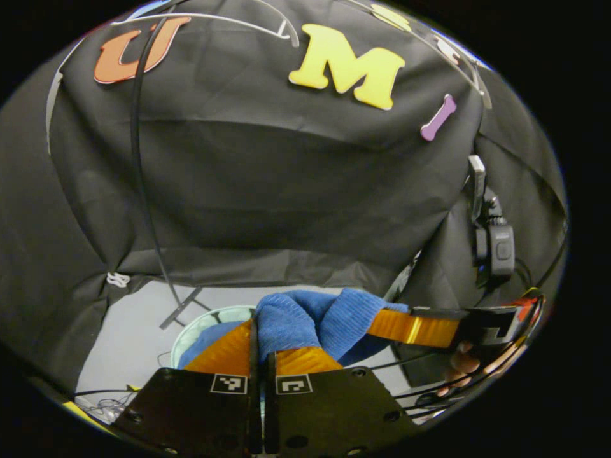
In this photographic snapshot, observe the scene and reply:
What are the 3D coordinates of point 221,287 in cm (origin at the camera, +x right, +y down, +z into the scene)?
(-40.6, 32.9, 89.8)

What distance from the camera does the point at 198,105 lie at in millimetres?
361

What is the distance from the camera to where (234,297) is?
0.886 m

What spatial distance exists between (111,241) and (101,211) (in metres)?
0.175

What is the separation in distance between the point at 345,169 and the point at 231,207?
396mm

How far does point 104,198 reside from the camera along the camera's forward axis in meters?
0.443

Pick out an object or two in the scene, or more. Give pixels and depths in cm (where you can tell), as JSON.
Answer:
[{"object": "grey floor", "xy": [139, 331], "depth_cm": 54.9}, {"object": "pale green hamper", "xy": [206, 321], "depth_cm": 38.2}, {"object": "black rack", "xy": [139, 159], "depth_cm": 30.0}, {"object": "blue cloth", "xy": [314, 318]}]

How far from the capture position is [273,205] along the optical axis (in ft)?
2.158

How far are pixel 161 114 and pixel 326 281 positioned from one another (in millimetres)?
1105

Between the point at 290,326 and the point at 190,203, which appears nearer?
the point at 290,326

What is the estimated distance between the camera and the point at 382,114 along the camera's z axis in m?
0.494

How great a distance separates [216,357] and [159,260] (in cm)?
60.7

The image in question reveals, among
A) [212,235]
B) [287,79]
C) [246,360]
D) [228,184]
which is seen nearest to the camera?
[246,360]

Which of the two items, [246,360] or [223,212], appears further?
[223,212]

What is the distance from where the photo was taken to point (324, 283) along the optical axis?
1.093 metres

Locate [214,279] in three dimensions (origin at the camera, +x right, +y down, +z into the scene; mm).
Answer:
(-419, 274, 857)

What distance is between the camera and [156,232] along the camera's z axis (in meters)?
0.612

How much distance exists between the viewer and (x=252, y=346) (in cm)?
9.5
